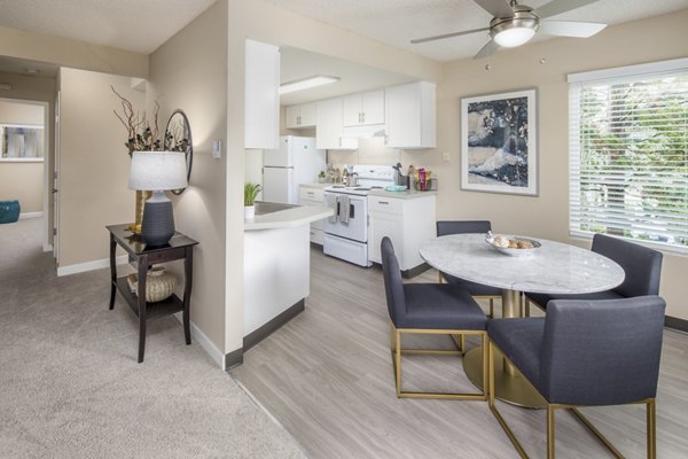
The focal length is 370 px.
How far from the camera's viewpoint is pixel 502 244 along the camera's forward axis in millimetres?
2297

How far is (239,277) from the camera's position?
2.49 meters

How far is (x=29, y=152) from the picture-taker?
25.3 feet

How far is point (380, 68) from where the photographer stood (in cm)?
357

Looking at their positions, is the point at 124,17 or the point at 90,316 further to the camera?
the point at 90,316

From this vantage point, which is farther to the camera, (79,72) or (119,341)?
(79,72)

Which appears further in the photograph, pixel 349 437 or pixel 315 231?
pixel 315 231

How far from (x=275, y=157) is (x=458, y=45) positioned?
3189 millimetres

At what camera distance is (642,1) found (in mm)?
2680

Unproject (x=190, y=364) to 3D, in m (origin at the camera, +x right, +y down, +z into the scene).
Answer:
(-1.02, 0.90, 2.49)

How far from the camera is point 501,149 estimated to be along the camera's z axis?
12.9ft

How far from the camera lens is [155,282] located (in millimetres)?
2744

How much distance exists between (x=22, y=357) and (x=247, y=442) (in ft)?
6.23

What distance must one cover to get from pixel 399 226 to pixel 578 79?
216 cm

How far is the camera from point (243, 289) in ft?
8.39

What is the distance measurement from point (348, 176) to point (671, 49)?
372cm

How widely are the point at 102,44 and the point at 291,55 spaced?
174cm

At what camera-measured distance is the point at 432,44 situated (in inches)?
144

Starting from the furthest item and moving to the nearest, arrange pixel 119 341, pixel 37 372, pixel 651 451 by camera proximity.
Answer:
pixel 119 341
pixel 37 372
pixel 651 451

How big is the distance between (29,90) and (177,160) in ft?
12.4

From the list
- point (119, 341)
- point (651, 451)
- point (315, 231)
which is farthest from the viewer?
point (315, 231)

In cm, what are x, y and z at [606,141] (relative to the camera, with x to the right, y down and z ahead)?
(228, -76, 325)

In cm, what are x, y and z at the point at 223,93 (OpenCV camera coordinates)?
(-77, -86, 237)
